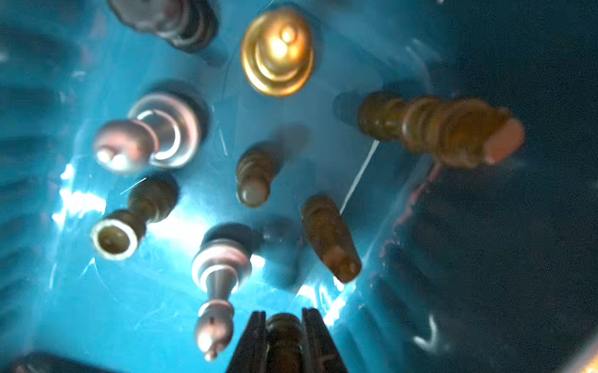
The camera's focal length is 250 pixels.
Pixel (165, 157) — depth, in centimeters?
8.5
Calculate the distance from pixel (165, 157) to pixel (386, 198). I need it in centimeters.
9.2
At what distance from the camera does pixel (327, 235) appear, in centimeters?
8.7
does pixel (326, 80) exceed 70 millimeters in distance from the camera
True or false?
true
